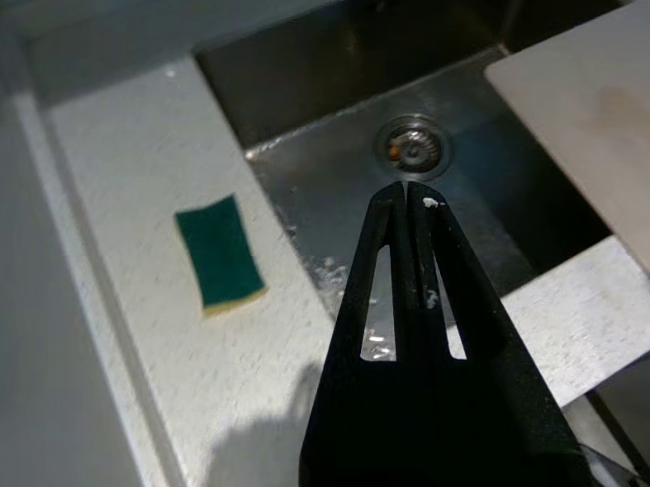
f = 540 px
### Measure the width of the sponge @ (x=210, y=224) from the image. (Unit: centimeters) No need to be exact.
around 5 cm

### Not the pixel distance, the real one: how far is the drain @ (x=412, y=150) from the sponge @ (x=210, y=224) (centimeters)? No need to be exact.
around 39 cm

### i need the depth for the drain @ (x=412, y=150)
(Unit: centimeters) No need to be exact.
around 80 cm

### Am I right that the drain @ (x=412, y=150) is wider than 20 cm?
nope

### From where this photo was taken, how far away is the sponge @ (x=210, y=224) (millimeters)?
around 486 mm

